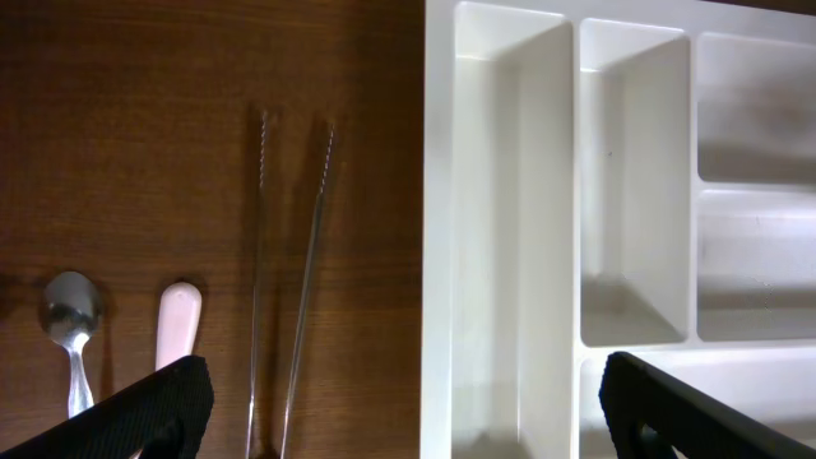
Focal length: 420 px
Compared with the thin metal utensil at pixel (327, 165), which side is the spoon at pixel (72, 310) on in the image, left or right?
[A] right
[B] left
B
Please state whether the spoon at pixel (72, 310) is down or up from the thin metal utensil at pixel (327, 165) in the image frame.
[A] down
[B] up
A
